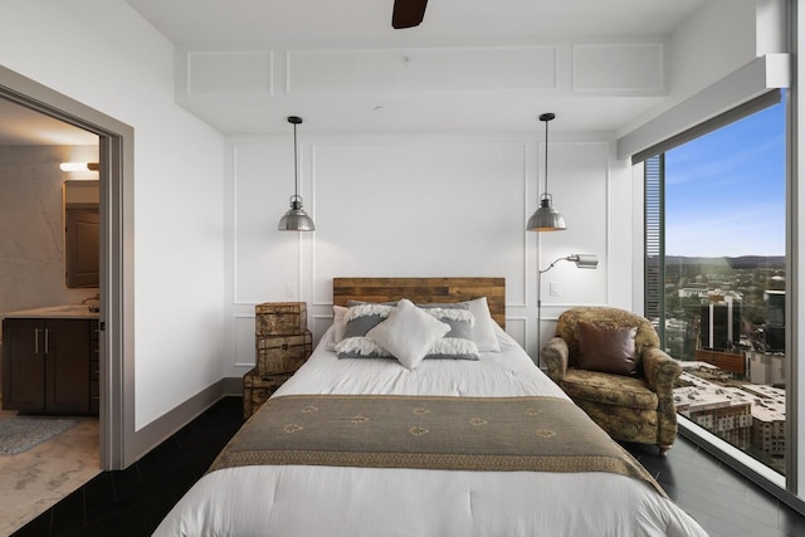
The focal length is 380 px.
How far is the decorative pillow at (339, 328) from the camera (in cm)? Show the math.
Edges: (340, 306), (333, 351)
Actual size ≈ 38.4 cm
Apparent size = sqrt((340 - 333)^2 + (351 - 306)^2) = 46 px
Distance = focal length * actual size / apparent size = 380 * 38.4 / 46 = 317.2 cm
